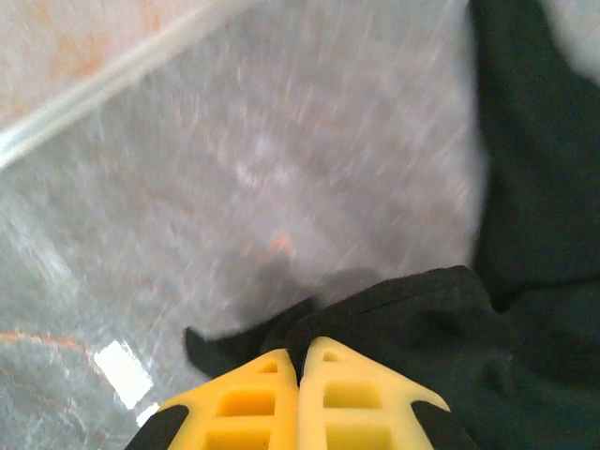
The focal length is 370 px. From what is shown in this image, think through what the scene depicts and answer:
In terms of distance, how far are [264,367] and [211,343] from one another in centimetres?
19.1

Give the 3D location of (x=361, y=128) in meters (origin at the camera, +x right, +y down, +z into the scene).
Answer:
(0.051, -0.075, 0.283)

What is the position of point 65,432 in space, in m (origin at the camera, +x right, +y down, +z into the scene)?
(-0.155, 0.139, 0.246)

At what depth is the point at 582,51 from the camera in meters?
0.301

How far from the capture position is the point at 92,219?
26.5 cm

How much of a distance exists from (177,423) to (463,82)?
0.315 meters

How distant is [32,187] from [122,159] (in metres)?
0.067

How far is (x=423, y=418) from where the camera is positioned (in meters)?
0.060

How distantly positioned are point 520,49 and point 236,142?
0.239m

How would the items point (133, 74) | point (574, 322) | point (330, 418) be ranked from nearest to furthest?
point (330, 418) → point (574, 322) → point (133, 74)

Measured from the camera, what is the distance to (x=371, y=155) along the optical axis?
281mm

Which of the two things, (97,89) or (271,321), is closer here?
(271,321)

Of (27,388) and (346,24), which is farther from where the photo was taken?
(346,24)

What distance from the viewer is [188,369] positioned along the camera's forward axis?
0.255 metres

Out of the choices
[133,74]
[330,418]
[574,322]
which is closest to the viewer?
[330,418]

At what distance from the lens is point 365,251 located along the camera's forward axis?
271 mm

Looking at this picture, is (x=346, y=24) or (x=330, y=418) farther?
(x=346, y=24)

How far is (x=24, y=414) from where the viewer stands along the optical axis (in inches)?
9.69

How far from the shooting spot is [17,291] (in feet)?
0.840

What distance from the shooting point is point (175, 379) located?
25.4cm

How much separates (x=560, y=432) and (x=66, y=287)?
35.1 cm

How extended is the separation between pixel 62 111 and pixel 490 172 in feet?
1.095

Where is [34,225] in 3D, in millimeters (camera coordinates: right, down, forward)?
(-188, 0, 262)
